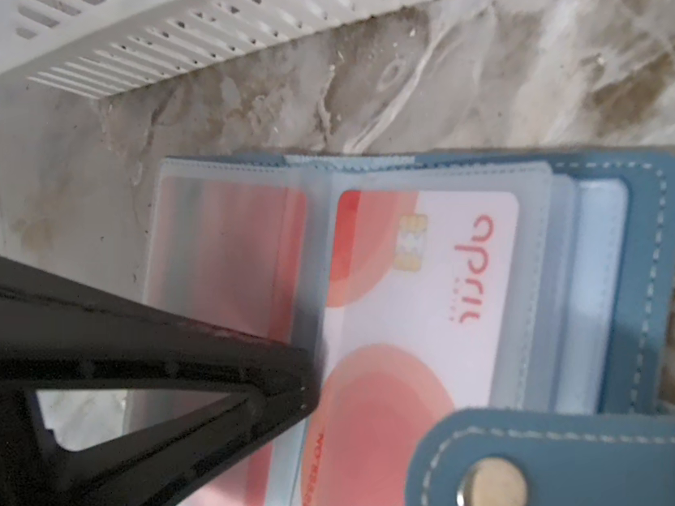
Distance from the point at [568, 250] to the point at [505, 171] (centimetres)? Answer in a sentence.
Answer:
I get 1.8 cm.
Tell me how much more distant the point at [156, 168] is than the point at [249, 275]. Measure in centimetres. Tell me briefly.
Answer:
Close to 5.7 cm.
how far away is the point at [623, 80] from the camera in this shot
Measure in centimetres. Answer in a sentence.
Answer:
The depth is 10.0 cm.
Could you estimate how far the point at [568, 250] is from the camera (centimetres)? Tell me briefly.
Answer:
Around 9.3 cm.
